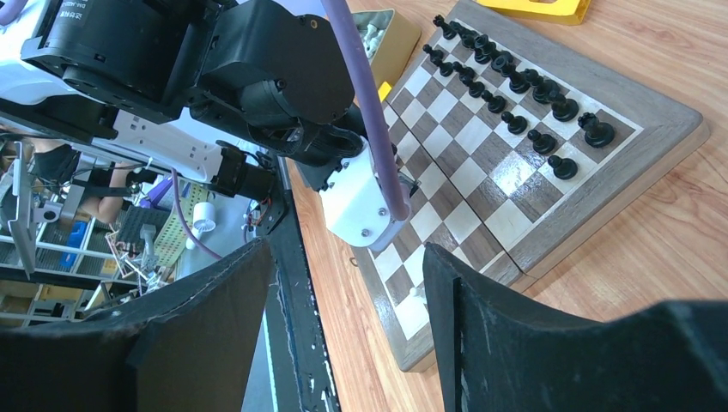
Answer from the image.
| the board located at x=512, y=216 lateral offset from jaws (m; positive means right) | 0.13 |
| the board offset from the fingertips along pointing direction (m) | 0.10 |
